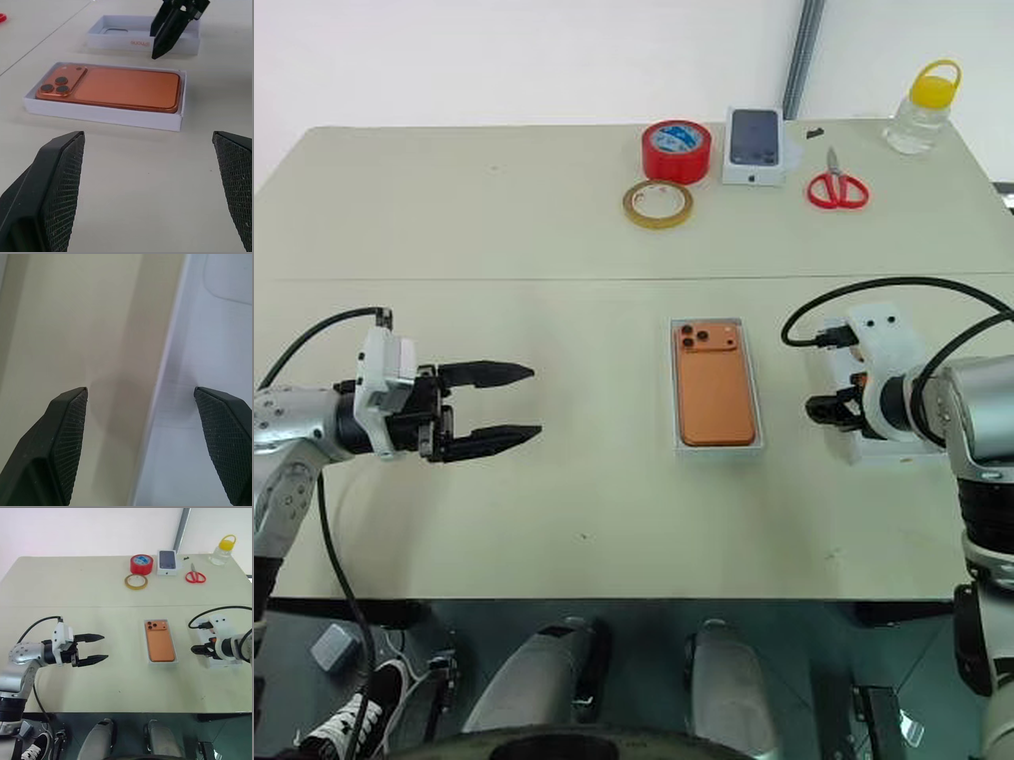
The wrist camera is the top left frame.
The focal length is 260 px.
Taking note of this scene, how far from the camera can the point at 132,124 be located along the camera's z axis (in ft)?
0.876

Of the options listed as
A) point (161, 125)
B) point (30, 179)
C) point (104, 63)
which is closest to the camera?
point (30, 179)

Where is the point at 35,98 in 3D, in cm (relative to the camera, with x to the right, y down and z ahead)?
(-10.3, -3.1, 29.2)

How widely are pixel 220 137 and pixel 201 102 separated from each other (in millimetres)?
205

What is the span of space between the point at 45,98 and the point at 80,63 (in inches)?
3.19

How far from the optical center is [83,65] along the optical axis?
33.7 centimetres

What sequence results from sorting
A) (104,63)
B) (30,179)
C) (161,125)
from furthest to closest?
1. (104,63)
2. (161,125)
3. (30,179)

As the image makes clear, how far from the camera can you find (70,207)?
0.264 ft

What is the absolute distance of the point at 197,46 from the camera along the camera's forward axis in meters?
0.381

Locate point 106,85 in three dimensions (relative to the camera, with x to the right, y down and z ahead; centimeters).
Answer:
(-2.3, -4.7, 29.5)

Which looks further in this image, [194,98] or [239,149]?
[194,98]

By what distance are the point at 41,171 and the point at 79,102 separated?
0.211 m

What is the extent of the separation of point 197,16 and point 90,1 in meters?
0.404

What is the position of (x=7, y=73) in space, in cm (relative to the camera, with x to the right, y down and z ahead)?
(-17.4, -7.8, 37.2)

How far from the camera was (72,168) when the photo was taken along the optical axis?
0.085 m

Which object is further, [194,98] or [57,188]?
[194,98]

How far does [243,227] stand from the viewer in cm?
8.0

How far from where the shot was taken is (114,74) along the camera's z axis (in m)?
0.313

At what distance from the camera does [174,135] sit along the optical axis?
25.5 centimetres

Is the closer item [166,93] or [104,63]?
[166,93]

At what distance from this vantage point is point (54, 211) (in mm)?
67
